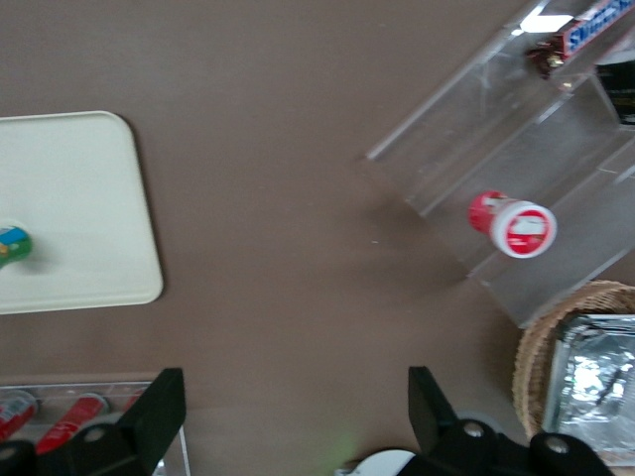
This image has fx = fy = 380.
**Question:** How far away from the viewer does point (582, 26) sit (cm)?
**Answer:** 42.1 cm

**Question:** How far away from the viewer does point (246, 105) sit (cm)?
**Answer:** 48.5 cm

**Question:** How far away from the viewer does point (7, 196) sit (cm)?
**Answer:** 50.7 cm

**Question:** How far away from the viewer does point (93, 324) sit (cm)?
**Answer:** 57.0 cm

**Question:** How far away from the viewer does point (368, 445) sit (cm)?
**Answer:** 65.8 cm

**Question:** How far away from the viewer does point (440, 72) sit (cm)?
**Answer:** 48.0 cm

